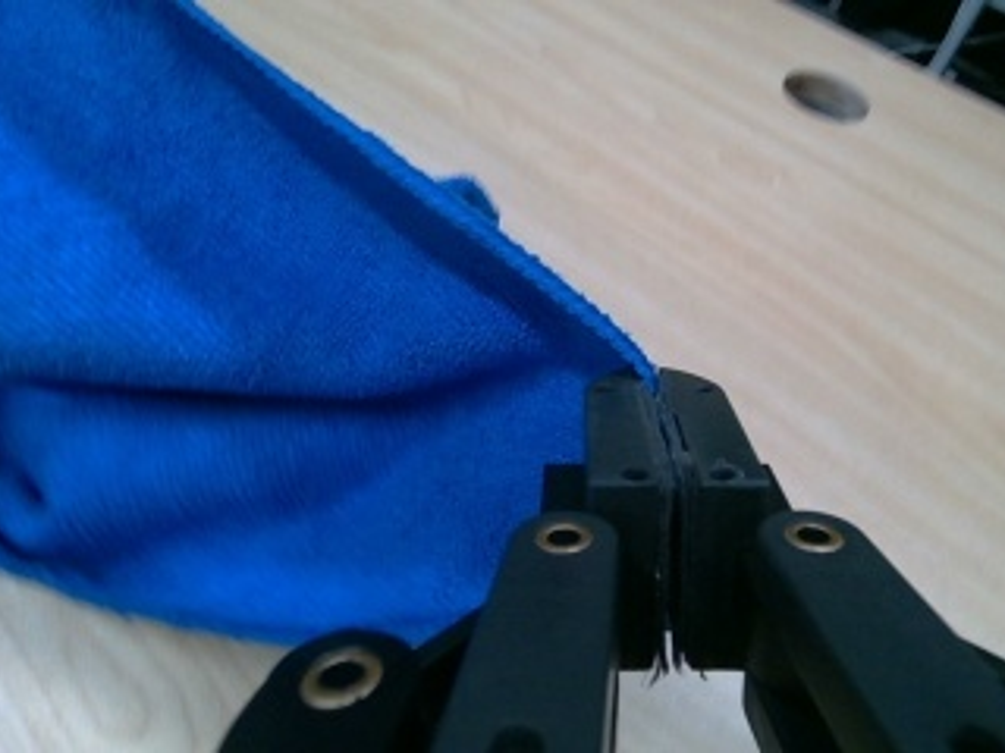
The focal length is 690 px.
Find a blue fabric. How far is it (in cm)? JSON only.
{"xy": [262, 362], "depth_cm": 14.5}
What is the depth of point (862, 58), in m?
0.415
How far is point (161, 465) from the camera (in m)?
0.149
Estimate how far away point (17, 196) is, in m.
0.149
